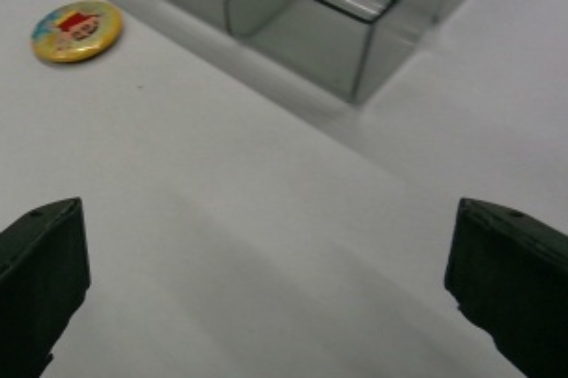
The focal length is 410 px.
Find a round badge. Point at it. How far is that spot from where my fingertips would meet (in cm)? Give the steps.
Where the fingertips would meet: at (260, 218), depth ≈ 11.2 cm
Round badge: at (77, 32), depth ≈ 18.5 cm
Ahead = object depth - fingertip depth = 18.5 - 11.2 = 7.3 cm
Right of the fingertips ≈ -7.8 cm
Down from the fingertips ≈ -7.9 cm
Total distance = sqrt(ahead^2 + right^2 + down^2) = sqrt(7.3^2 + (-7.8)^2 + (-7.9)^2) = 13.3 cm
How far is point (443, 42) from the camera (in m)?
0.172
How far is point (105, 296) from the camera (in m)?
0.126
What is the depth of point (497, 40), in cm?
17.0
